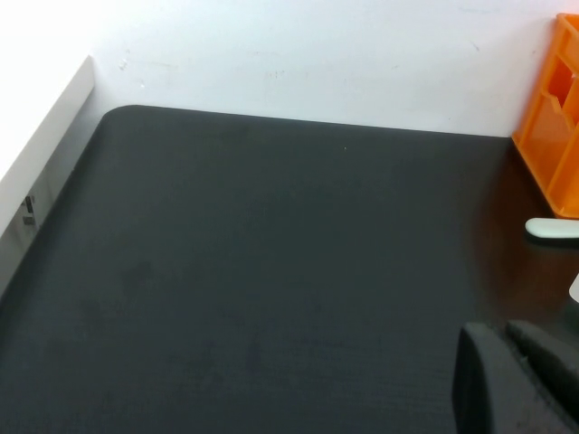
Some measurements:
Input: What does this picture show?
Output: It shows a nearly empty black work surface bordered by white panels, with a few orange and white items at the right edge and part of a dark gripper in the lower corner.
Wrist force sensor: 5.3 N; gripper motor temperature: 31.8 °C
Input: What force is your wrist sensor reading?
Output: My wrist force sensor reads 5.3 N.
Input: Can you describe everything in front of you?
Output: I see a mostly empty, dark flat surface with white panels along its back and left side. At the right edge there is an orange plastic object, with a rounded white piece in front of it and part of another white object nearby. Dark gripper parts show in the bottom right corner.
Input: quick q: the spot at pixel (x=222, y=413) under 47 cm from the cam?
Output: yep
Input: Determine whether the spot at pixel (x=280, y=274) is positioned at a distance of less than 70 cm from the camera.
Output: yep
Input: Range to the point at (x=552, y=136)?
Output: approx. 47.8 cm
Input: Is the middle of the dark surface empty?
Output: Yes, the middle of the surface is empty.
